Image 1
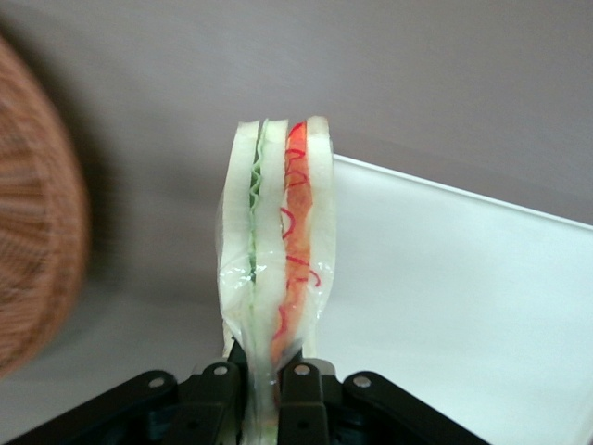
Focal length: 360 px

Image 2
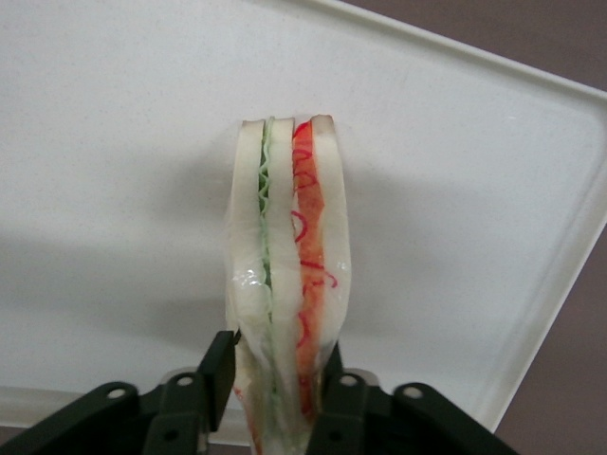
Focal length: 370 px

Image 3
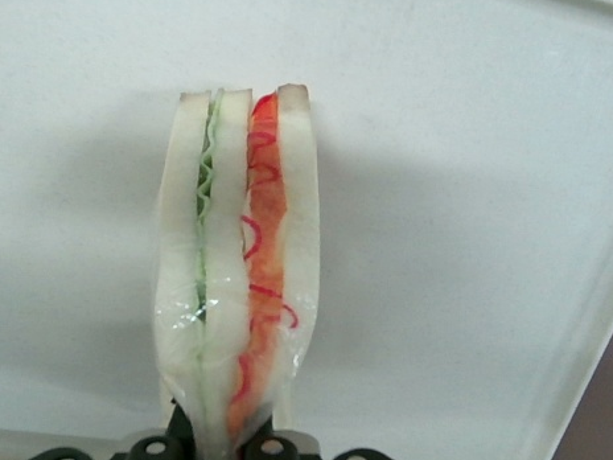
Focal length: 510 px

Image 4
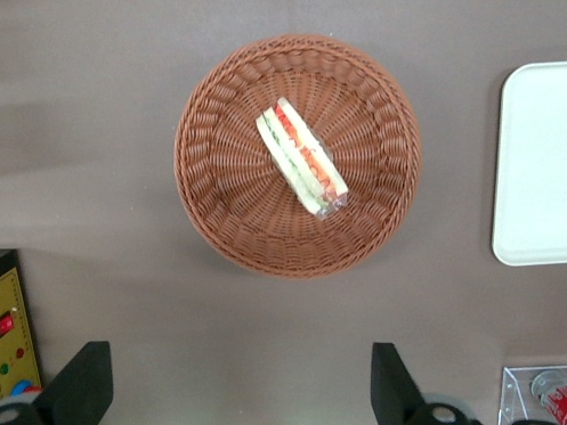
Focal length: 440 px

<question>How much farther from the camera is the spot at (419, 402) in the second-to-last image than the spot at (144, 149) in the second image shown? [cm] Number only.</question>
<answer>9.3</answer>
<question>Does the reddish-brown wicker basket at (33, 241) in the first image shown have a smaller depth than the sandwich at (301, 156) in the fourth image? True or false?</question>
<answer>true</answer>
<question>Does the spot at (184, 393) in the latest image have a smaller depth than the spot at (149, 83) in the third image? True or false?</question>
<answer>false</answer>
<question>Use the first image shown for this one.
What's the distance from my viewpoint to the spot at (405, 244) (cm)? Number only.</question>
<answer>30.2</answer>
